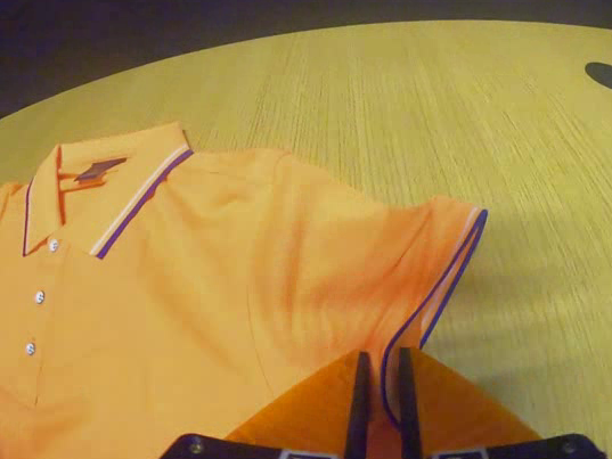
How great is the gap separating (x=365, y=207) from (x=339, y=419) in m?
0.132

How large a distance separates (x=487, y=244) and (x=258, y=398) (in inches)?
5.72

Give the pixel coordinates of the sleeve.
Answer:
[439,262]

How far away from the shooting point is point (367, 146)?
0.238 meters

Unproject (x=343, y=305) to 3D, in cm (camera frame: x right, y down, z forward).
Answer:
(1.7, 4.2, 17.2)

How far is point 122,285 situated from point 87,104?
332 mm

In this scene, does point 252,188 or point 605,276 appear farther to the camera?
point 252,188

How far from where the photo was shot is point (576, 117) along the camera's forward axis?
0.211 m

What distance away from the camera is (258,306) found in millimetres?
181

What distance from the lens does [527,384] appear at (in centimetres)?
12.8

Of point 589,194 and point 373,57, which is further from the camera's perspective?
point 373,57

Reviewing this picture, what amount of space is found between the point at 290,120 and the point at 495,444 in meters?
0.267

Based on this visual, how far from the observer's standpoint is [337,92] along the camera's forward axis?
287 mm

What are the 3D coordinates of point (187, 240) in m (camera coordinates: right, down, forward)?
(-0.072, 0.009, 0.213)

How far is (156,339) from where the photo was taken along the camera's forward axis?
179 mm

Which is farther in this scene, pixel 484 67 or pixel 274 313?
pixel 484 67

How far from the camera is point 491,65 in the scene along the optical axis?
27.2 centimetres

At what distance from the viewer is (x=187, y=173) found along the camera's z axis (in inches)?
9.79
